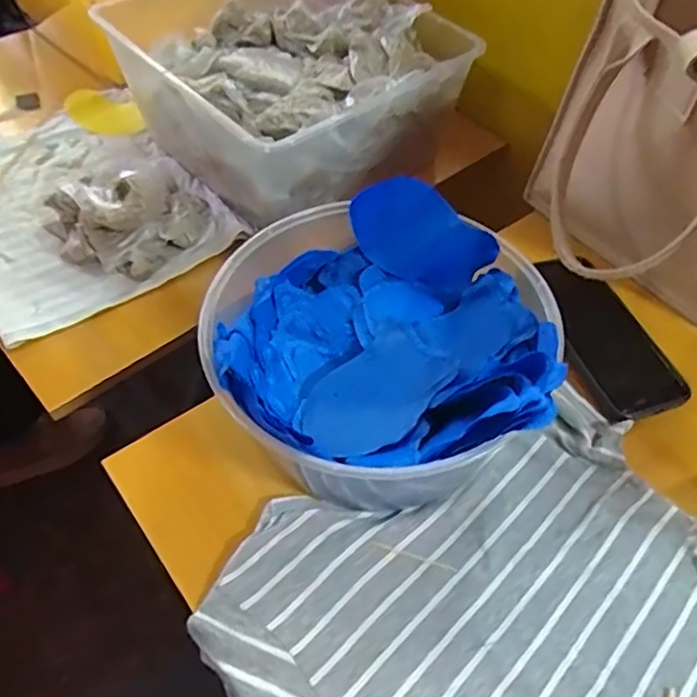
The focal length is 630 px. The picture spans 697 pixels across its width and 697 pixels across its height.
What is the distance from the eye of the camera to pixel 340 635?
0.378 m

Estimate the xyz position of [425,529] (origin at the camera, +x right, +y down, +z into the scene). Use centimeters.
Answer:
(5.2, 12.0, 41.5)

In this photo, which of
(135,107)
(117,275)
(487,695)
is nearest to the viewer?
(487,695)

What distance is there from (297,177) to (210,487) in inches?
11.51

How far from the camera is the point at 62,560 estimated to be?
3.183ft

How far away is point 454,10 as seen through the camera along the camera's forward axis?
89.6 cm

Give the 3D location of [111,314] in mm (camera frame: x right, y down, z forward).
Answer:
(-221, -32, 600)

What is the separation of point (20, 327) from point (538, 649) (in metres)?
0.494

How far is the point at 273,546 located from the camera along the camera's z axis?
404 mm

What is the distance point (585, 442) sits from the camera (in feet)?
1.473

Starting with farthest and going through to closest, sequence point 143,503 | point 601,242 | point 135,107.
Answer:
point 135,107
point 601,242
point 143,503

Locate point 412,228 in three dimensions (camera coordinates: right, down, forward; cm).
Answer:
(4.8, -8.9, 46.2)

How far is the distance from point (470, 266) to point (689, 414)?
20.9cm

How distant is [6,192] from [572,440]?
2.004ft

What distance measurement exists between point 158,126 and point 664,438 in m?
0.599

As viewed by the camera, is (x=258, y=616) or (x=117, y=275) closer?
(x=258, y=616)

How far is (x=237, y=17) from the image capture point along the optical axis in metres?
0.728

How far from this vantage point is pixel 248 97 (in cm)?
60.7

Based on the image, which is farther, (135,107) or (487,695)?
(135,107)

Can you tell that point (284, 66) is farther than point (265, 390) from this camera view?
Yes

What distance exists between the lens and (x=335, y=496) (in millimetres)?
421

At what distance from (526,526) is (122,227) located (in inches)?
17.45

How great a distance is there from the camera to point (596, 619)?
0.383 metres
